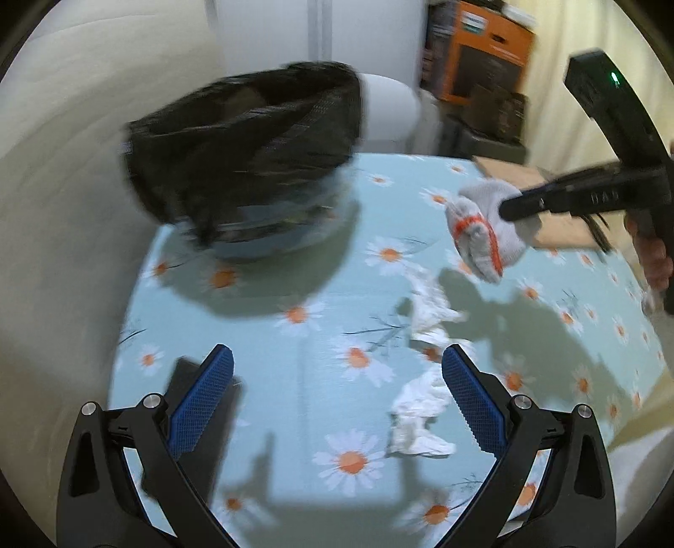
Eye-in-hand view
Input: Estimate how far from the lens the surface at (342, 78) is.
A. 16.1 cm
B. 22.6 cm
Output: B
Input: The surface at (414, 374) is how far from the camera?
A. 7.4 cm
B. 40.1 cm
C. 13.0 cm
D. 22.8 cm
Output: D
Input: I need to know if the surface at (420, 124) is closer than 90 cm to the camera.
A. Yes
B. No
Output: B
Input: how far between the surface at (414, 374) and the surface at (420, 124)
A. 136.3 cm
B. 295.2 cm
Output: A
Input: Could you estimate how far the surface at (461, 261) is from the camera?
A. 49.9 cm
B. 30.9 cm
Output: B
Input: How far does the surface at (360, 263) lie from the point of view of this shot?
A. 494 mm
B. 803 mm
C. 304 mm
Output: C
